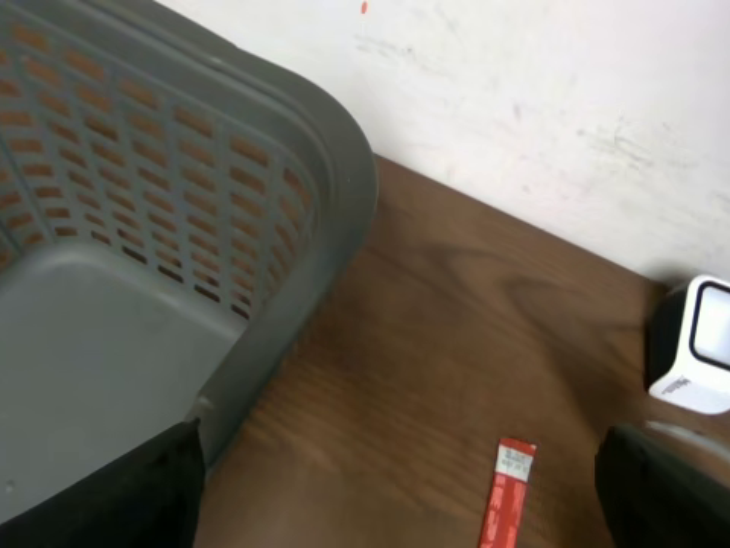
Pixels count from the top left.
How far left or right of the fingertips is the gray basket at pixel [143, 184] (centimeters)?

left 17

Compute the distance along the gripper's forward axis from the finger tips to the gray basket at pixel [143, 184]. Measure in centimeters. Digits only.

25

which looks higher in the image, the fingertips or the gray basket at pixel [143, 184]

the gray basket at pixel [143, 184]

